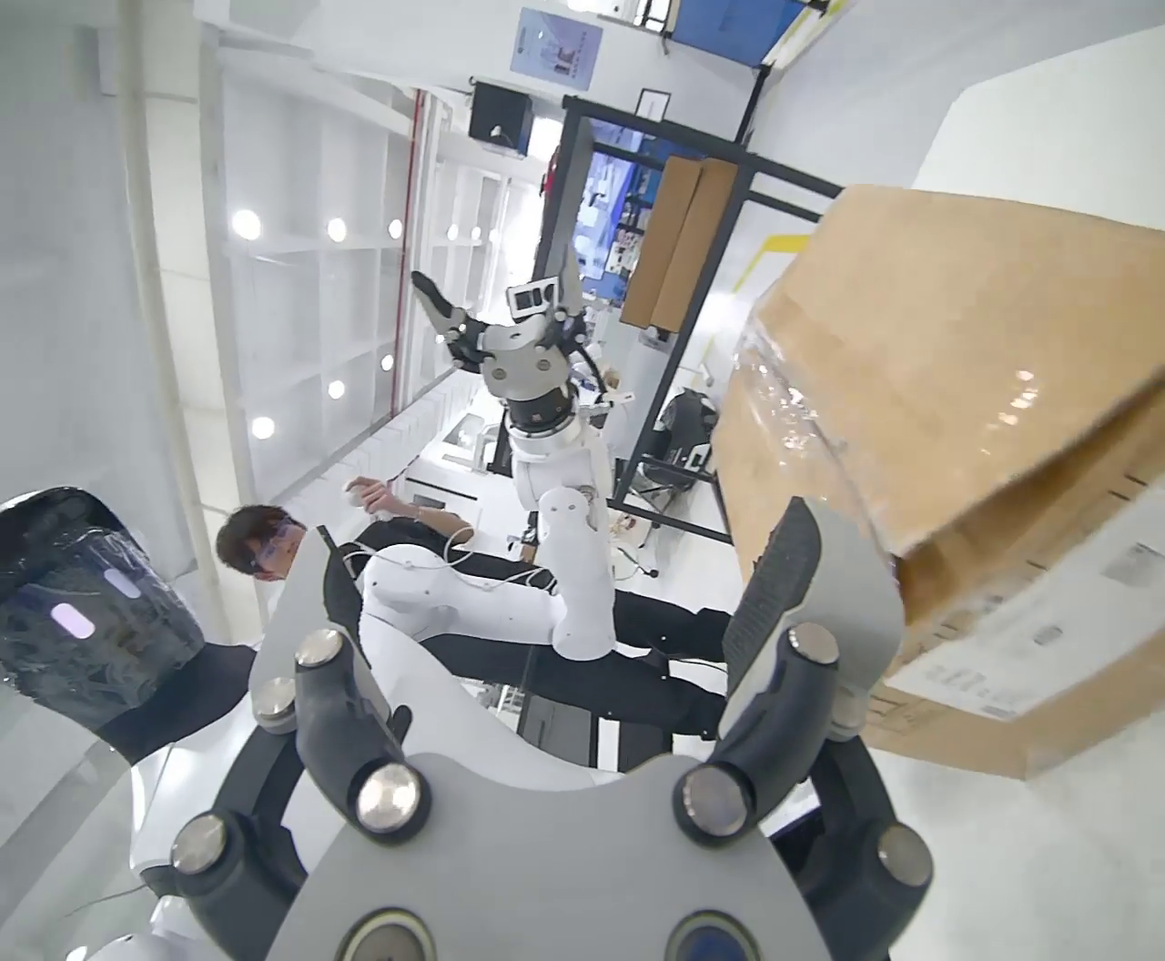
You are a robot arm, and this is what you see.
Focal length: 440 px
How long is it, the cardboard box at pixel (x=693, y=191)? Use cm. Answer: Approx. 31.8 cm
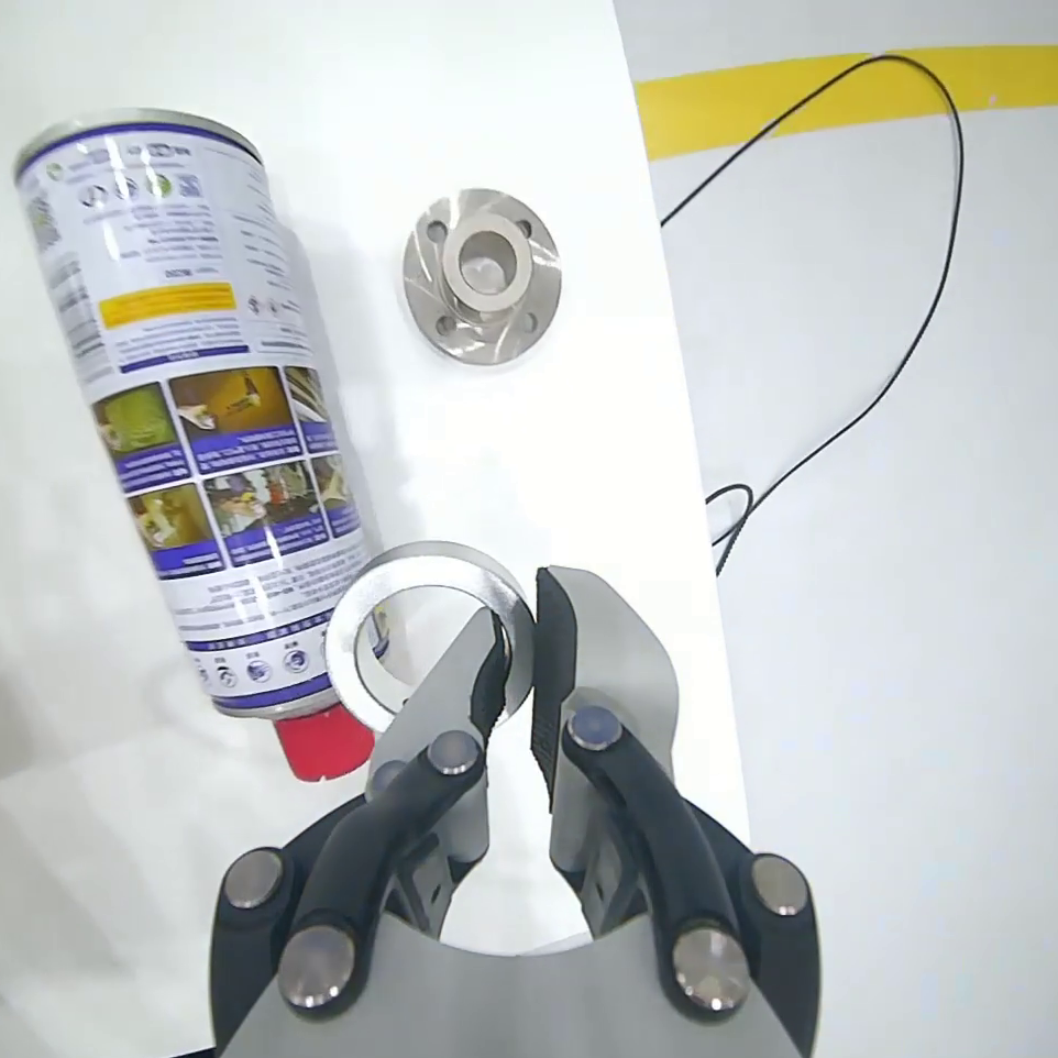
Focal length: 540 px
How long is it, the can at pixel (x=162, y=255)? Use cm. Answer: Approx. 16.6 cm
